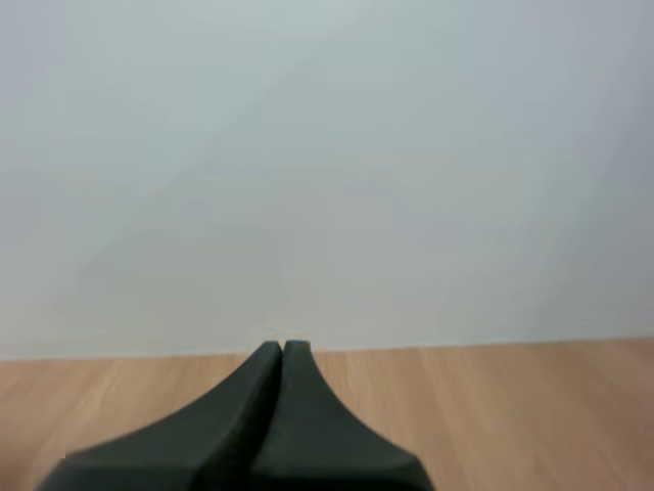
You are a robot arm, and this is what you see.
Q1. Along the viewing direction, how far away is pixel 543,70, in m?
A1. approximately 0.356 m

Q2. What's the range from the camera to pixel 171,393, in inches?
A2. approximately 15.7 in

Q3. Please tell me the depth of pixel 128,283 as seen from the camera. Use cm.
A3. approximately 42.6 cm

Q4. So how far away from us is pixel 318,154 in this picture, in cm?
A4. approximately 38.0 cm

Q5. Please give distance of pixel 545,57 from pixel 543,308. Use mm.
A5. approximately 261 mm

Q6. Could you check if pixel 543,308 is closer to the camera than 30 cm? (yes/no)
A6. no

